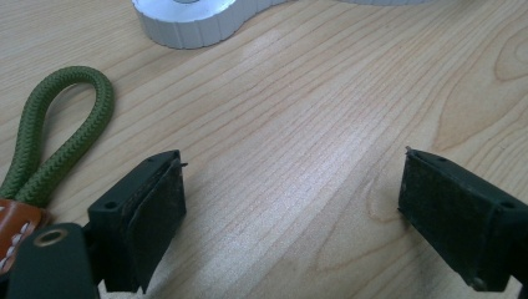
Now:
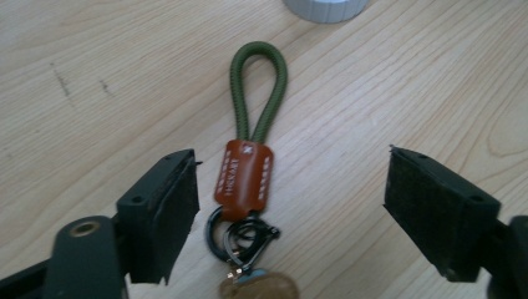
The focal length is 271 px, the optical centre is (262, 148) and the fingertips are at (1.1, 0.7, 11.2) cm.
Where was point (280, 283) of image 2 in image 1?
out of view
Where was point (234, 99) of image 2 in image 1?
[19, 137]
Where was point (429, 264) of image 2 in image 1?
out of view
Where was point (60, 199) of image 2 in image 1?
out of view
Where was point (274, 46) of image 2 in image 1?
[102, 73]
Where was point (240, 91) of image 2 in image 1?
[33, 128]
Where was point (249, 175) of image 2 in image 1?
out of view
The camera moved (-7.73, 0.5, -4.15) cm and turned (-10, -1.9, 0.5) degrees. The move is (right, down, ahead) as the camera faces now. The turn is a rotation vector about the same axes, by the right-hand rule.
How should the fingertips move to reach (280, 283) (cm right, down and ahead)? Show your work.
Match in image 1: out of view, so can't triangulate
Depth by eye ~ 11.9 cm
Right of the camera = (x - centre x) * depth / focal length = (280 - 262) * 11.9 / 271 = 0.8 cm
Down from the camera = (y - centre y) * depth / focal length = (283 - 148) * 11.9 / 271 = 5.9 cm
From the fingertips = (right, down, depth) - fingertips = (0.8, 5.9, 11.9) - (1.1, 0.7, 11.2) = (-0.3, 5.2, 0.7) cm
Between the fingers? no
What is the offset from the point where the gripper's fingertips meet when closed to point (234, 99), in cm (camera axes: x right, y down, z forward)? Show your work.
Match in image 1: (19, 137)
Lens distortion: small
With the camera's turn undone = (19, 137) rotated by (10, 1.9, -0.5) degrees = (29, 92)
Shift in x = 29 - 234 = -205 px
Pixels from centre = 29 - 262 = -233 px
Depth = (focal length * move right - pixels from centre * move ahead) / shift = (271 * (-7.73) - (-233) * (-4.15)) / (-205) = (-2094.83 - 966.95) / (-205) = -3061.78 / (-205) = 14.9 cm
Right of the camera = (x - centre x) * depth / focal length = (234 - 262) * 14.9 / 271 = -1.5 cm
Down from the camera = (y - centre y) * depth / focal length = (99 - 148) * 14.9 / 271 = -2.7 cm
From the fingertips = (right, down, depth) - fingertips = (-1.5, -2.7, 14.9) - (1.1, 0.7, 11.2) = (-2.6, -3.4, 3.7) cm
Between the fingers? no
